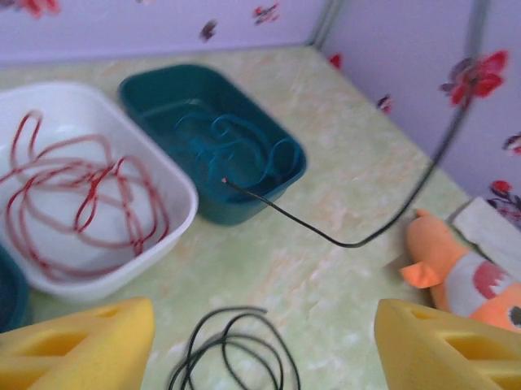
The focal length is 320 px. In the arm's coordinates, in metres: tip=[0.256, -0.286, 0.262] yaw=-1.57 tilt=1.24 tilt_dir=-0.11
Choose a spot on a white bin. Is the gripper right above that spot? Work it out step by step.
White bin: at (122, 272)
Going straight down, the gripper lands: below the image
Offset right in the image: about -0.068 m
Offset up in the image: about 0.081 m
Image right, in the arm's axes = (cos(yaw), sin(yaw)) = (cos(-1.57), sin(-1.57)) = (0.001, -1.000)
Image up, in the arm's axes = (-sin(yaw), cos(yaw)) = (1.000, 0.001)
Move = offset right * image right + offset up * image up = -0.068 * (0.001, -1.000) + 0.081 * (1.000, 0.001) = (0.081, 0.068) m
Goal = tip + move = (0.256, -0.286) + (0.081, 0.068) = (0.337, -0.218) m
Distance to move = sqrt(0.081^2 + 0.068^2) = 0.106 m
Lined up (within 0.02 m)? 0.106 >= 0.02, so no
